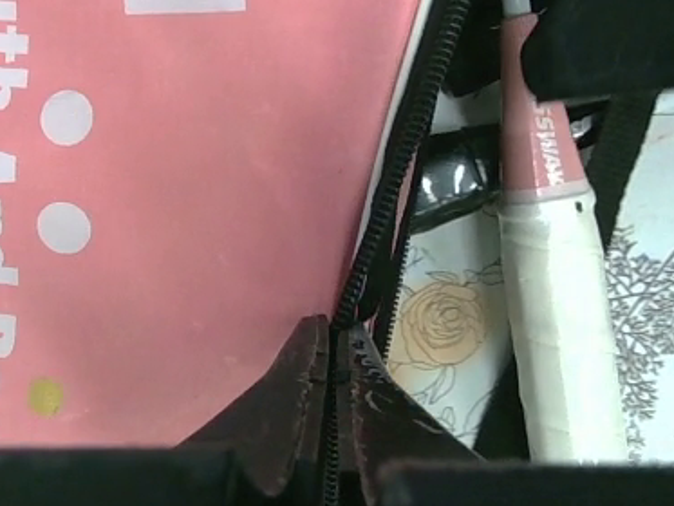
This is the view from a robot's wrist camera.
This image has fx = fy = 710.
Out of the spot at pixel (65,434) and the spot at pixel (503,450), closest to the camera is the spot at pixel (65,434).
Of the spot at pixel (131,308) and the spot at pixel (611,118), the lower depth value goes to the spot at pixel (131,308).
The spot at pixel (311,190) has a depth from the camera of 15.2 centimetres.
